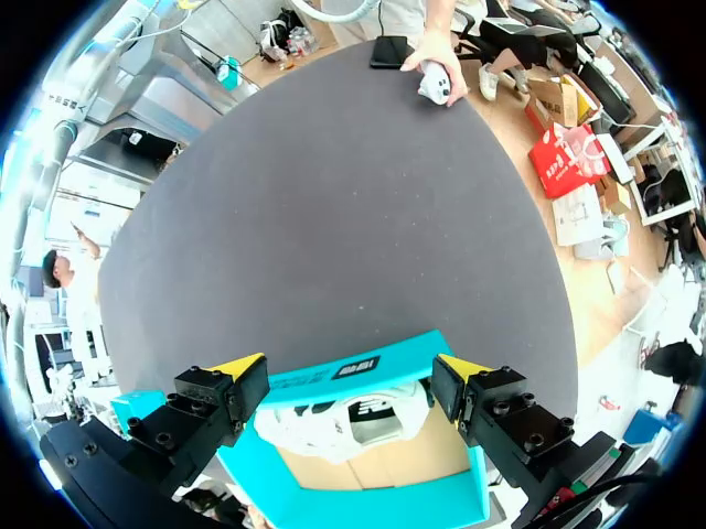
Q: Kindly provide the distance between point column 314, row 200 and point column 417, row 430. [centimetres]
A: 35.6 centimetres
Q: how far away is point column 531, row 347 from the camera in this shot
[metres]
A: 0.270 metres
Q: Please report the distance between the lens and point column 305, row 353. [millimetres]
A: 355 millimetres
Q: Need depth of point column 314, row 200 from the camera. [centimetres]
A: 36.8 centimetres
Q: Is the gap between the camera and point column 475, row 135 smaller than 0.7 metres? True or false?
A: true
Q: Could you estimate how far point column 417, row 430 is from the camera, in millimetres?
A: 197 millimetres
